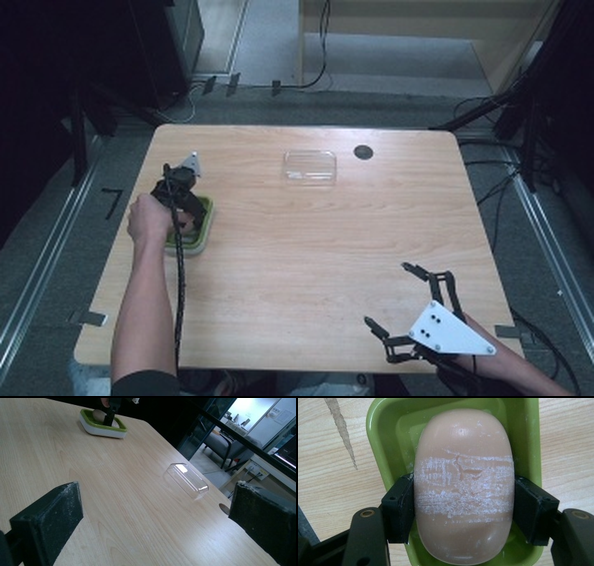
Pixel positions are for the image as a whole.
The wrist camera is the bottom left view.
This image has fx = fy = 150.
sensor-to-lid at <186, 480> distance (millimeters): 447
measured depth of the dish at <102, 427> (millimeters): 423
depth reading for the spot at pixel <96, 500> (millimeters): 269
